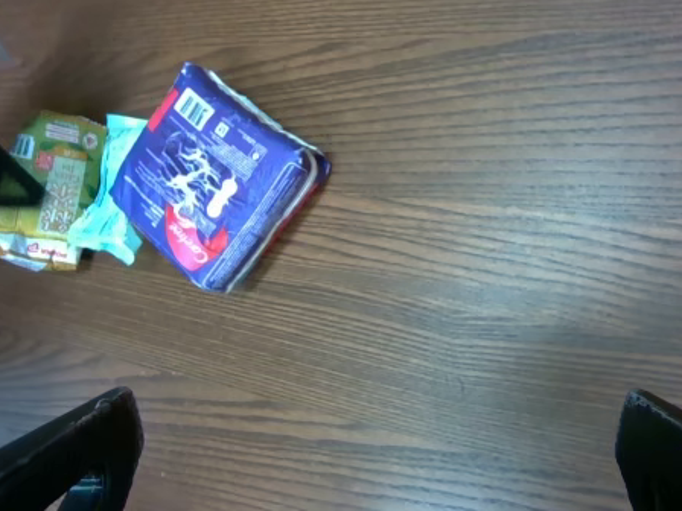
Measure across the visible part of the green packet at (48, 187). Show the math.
Physical size ≈ 13.5 cm
Edges: (27, 268), (67, 116)
Size in the image = √((67 - 27)² + (268 - 116)²) = 157 px
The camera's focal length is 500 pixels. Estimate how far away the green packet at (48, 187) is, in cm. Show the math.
Distance = focal length · physical size / size in the image = 500 · 13.5 / 157 = 43.0 cm
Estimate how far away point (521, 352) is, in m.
0.32
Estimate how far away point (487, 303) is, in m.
0.33
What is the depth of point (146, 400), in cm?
42.1
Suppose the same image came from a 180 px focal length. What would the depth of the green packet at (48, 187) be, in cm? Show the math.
Distance = focal length · physical size / size in the image = 180 · 13.5 / 157 = 15.5 cm
